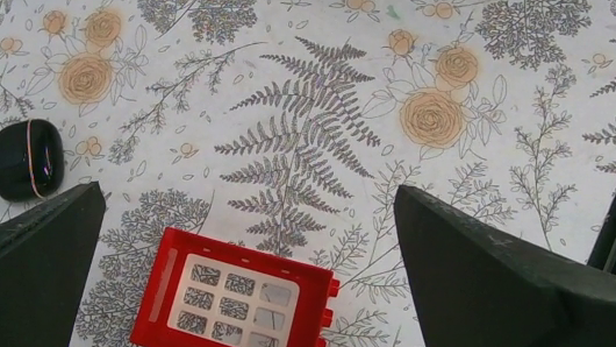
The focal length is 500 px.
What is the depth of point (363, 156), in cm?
31.6
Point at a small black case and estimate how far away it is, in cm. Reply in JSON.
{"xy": [27, 149], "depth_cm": 31.4}
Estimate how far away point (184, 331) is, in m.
0.29
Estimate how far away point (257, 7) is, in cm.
35.8
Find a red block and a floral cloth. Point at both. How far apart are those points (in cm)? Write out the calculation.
Red block: pixel (235, 314), depth ≈ 29.2 cm
Floral cloth: pixel (338, 54), depth ≈ 34.0 cm
Difference in the image plane ≈ 17.4 cm
Depth difference = 34.0 − 29.2 = 4.8 cm
Straight-line distance = √(difference in the image plane² + depth difference²) = √(17.4² + 4.8²) = 18.0 cm
